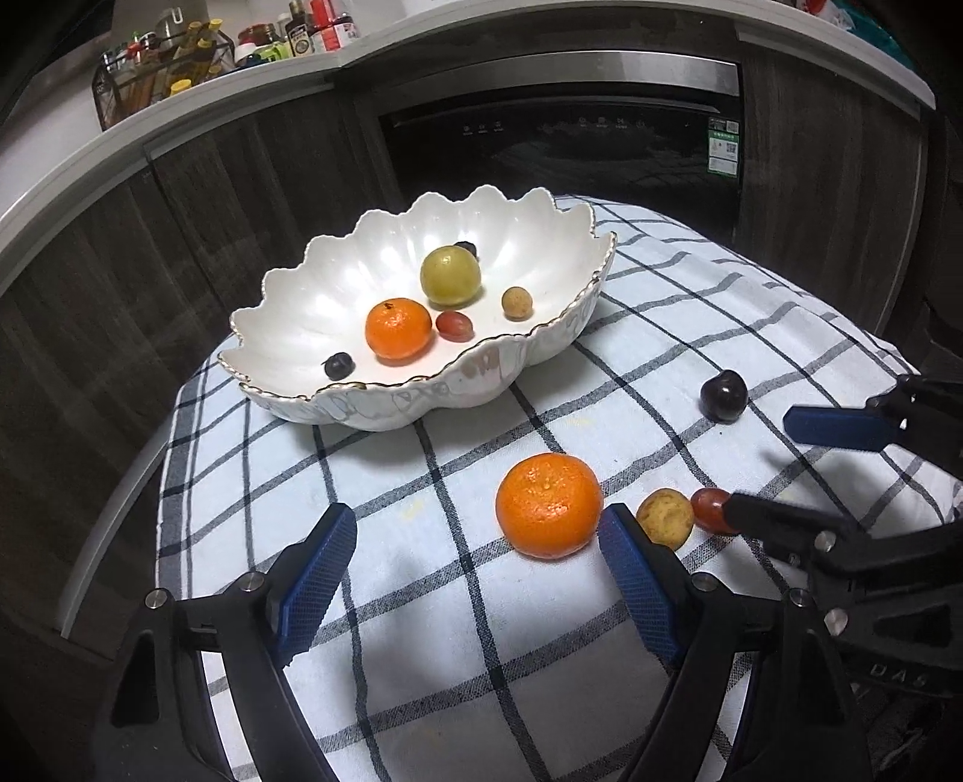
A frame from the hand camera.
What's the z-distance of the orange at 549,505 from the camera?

13.4 centimeters

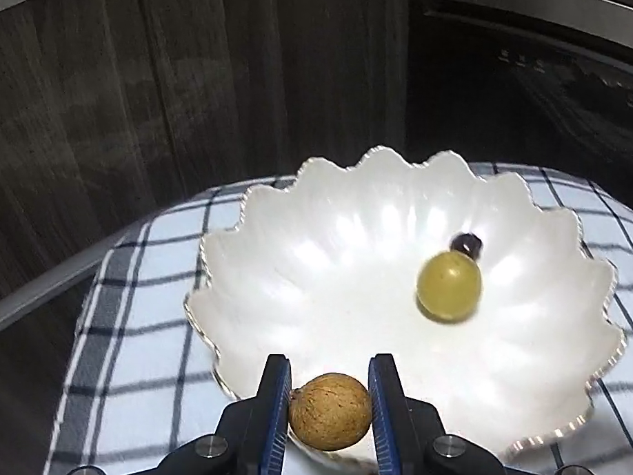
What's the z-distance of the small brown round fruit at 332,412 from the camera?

10.1 centimeters

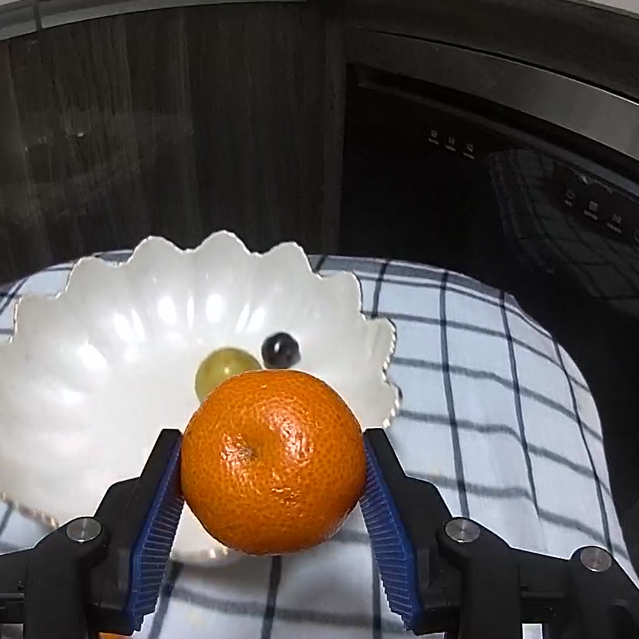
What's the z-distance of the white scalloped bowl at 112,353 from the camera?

37.2 centimeters

